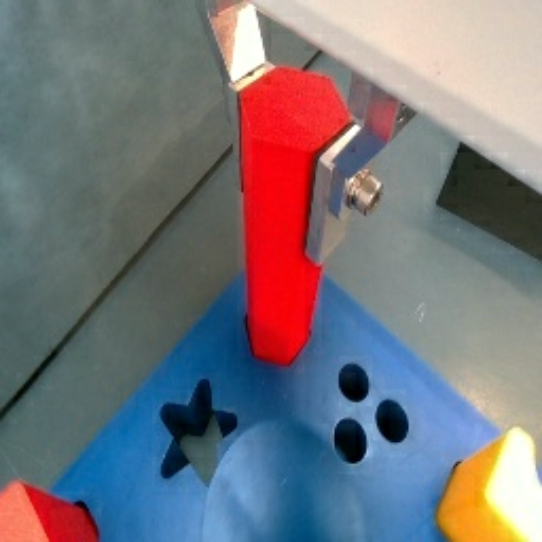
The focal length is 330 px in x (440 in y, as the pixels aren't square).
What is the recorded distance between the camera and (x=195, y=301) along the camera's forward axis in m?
0.288

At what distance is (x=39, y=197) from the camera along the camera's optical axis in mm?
258

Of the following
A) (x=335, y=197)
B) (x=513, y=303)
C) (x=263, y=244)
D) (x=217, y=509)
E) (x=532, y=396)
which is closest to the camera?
(x=335, y=197)

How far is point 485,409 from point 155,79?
0.351 meters

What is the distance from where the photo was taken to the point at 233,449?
0.592 feet

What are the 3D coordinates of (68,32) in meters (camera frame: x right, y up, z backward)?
(-0.163, 0.150, -0.273)

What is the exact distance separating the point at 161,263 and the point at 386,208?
0.728 feet

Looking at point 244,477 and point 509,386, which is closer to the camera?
point 244,477

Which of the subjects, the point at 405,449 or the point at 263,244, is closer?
the point at 263,244

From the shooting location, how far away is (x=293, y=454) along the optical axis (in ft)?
0.588

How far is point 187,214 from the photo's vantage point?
1.092 feet

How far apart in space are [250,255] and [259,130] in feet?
0.167

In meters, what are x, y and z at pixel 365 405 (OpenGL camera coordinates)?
(0.059, -0.059, -0.195)

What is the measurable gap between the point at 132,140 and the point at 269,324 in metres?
0.209

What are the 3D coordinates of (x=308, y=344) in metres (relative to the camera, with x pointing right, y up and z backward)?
(0.028, -0.034, -0.214)

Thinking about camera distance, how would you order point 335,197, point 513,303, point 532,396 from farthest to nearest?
1. point 513,303
2. point 532,396
3. point 335,197

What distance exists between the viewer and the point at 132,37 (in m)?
0.304

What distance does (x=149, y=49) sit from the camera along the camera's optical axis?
1.027 feet

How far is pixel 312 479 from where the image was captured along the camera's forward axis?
6.86 inches

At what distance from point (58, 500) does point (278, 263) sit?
0.133 metres

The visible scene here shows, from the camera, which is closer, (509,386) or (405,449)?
(405,449)

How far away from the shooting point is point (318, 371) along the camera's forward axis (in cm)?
20.6

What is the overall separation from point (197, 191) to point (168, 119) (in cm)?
5.9
